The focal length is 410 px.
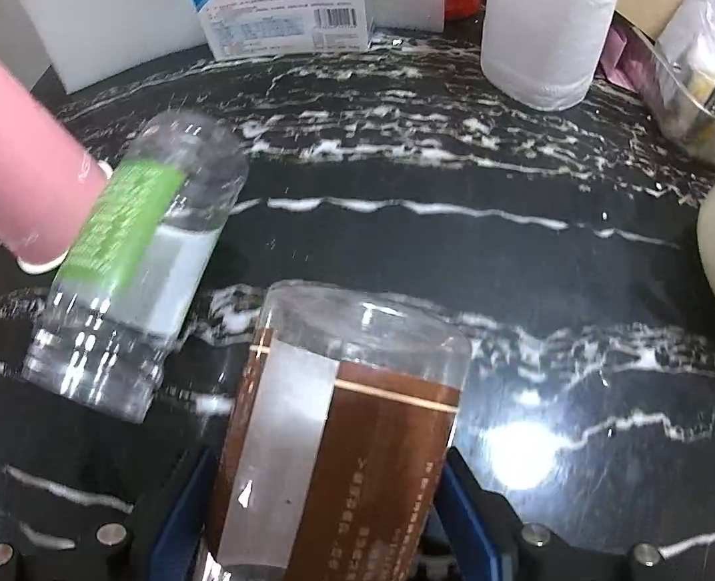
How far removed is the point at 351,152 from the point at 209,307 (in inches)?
4.42

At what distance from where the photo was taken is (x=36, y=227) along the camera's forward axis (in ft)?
0.585

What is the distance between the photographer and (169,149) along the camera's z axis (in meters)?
0.148

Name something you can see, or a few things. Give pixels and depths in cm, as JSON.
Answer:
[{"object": "brown label", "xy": [331, 483], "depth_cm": 7.8}]

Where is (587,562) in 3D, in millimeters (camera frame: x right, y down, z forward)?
(52, 55, 63)

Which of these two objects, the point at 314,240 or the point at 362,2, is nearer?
the point at 314,240

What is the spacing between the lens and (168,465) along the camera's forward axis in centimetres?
14.9

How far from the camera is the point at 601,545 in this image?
12.2cm

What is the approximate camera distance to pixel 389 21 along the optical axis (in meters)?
0.271

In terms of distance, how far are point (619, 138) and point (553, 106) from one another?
50mm

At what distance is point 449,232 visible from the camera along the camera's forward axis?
18.9 centimetres

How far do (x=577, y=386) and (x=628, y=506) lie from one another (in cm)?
5.9

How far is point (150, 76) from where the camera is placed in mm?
286

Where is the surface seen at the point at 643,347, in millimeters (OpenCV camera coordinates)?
(136, 22, 157)

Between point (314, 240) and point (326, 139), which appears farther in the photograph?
point (326, 139)

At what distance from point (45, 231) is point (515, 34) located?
296 millimetres

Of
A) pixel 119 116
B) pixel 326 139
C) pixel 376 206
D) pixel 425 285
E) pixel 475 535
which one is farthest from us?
pixel 119 116

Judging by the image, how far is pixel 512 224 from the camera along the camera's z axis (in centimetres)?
18.9
